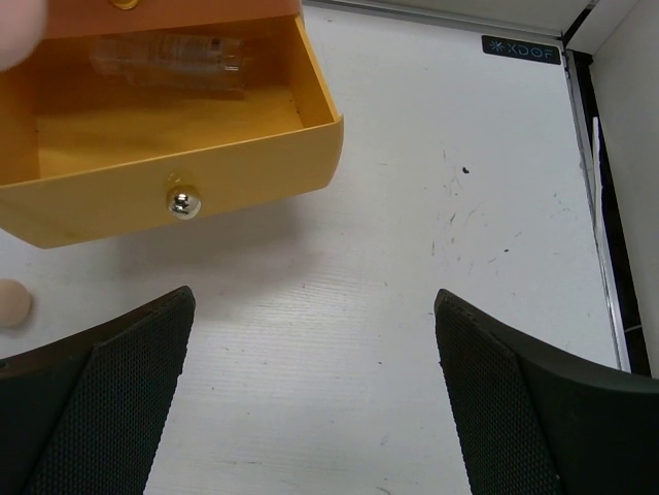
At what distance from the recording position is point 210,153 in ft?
0.785

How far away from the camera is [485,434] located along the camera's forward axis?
4.02 inches

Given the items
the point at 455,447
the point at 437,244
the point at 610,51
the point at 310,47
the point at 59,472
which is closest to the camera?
the point at 59,472

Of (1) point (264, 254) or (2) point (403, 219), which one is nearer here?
(1) point (264, 254)

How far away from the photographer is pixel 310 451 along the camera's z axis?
34.2 cm

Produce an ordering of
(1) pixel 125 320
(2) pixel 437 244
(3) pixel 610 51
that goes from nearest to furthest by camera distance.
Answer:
(1) pixel 125 320
(2) pixel 437 244
(3) pixel 610 51

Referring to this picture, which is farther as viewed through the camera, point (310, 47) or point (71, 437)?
point (310, 47)

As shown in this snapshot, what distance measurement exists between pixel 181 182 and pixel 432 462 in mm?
306

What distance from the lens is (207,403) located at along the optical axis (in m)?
0.347

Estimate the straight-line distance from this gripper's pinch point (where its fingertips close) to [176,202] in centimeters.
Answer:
15.0

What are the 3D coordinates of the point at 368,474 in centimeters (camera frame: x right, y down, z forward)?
(3.3, 18.7, 34.0)

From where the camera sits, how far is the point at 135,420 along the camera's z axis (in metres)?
0.105

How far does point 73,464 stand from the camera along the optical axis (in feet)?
0.262

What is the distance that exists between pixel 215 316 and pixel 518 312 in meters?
0.298

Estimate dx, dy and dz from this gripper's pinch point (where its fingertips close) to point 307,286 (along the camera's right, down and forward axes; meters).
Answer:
(-0.015, 0.015, 0.244)

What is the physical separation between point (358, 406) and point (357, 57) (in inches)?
16.22

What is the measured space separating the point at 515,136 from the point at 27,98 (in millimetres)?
493

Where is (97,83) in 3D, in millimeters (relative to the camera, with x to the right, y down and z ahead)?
(-193, -142, 332)

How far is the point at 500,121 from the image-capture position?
1.618 feet

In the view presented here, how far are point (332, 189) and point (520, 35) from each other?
1.254 feet

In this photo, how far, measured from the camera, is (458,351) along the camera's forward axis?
122mm

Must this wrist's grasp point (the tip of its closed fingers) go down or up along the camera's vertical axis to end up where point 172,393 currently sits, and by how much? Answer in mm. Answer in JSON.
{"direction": "down", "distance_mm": 29}

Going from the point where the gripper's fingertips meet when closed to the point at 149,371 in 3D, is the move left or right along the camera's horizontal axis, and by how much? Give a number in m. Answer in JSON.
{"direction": "left", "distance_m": 0.044}

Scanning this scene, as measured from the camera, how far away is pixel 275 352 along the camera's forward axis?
36.8 cm

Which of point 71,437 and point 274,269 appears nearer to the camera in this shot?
point 71,437

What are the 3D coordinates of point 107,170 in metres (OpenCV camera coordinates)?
(-0.126, -0.047, 0.226)

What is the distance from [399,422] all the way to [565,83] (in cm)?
48.3
